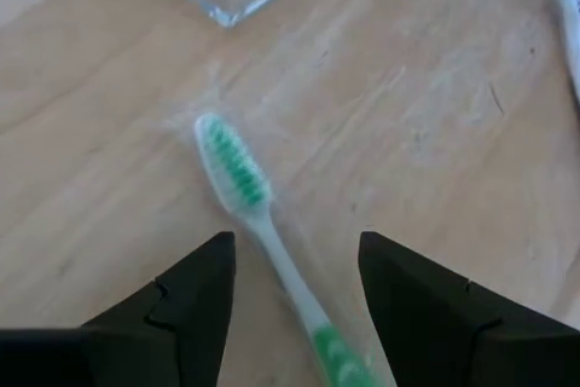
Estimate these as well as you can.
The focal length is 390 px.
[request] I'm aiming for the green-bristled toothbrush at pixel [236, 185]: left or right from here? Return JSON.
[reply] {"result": "left"}
